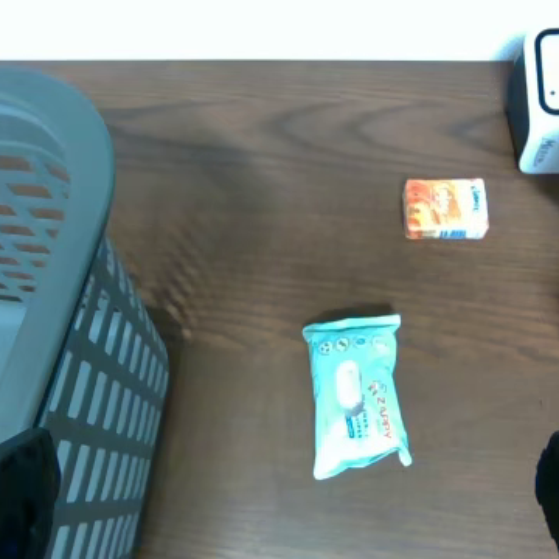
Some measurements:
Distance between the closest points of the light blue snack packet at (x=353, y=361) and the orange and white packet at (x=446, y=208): 8.7 cm
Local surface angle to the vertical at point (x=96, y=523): 5°
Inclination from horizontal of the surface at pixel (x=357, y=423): 14°
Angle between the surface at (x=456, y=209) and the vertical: 83°
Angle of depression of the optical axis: 66°
